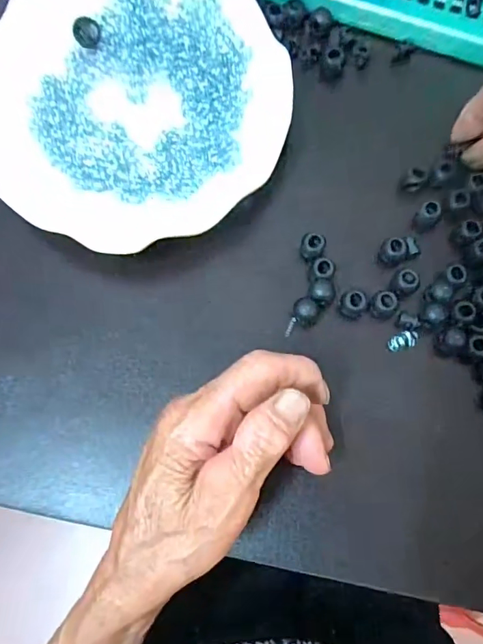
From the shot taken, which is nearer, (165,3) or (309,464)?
(309,464)

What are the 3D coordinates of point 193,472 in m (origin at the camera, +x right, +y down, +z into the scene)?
(-0.020, 0.065, 0.200)

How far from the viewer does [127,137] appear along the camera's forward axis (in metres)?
0.307

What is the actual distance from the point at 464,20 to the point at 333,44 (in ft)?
0.279

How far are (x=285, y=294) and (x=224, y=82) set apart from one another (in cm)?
13.3

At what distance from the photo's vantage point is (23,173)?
289 mm

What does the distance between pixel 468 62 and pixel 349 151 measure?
3.74 inches

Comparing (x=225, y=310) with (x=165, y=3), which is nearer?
(x=225, y=310)

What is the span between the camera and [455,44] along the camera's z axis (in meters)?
0.319

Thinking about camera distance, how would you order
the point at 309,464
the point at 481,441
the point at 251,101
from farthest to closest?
1. the point at 251,101
2. the point at 481,441
3. the point at 309,464

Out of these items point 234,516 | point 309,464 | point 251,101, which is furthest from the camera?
point 251,101

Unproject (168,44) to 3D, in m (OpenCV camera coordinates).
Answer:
(-0.044, -0.169, 0.315)

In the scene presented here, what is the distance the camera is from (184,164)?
295 mm

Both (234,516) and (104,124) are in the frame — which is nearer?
(234,516)

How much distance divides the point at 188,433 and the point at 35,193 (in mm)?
172

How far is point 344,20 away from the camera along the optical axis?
32.8cm

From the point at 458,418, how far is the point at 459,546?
72 millimetres

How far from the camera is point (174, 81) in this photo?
1.029 ft

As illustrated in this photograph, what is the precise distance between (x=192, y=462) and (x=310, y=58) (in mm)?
271

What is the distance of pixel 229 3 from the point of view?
312mm

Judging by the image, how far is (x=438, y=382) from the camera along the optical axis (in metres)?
0.280

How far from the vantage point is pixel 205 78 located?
30.8cm

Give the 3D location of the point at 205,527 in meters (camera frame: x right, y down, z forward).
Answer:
(-0.014, 0.085, 0.190)
